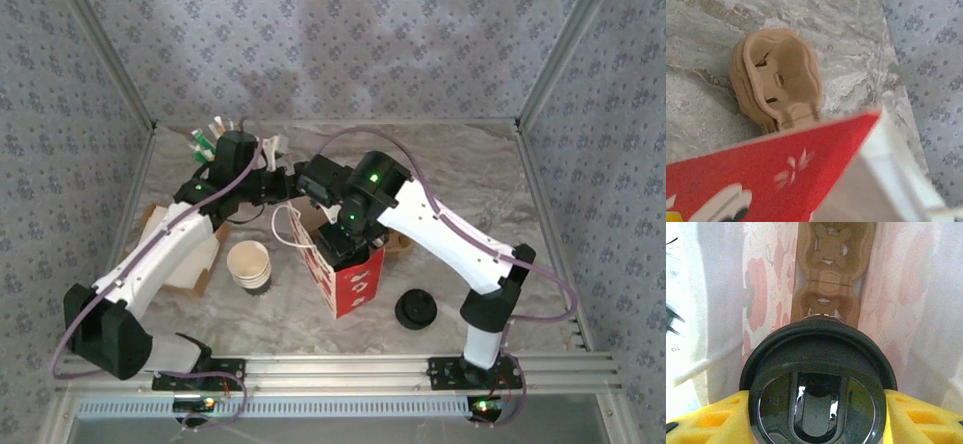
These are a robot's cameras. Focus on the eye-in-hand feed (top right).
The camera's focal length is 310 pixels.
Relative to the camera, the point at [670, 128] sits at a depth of 32 cm.
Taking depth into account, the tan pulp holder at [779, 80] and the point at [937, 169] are 54 cm apart.
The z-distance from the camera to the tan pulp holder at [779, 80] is 39 cm.
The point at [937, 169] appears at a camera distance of 76 cm.
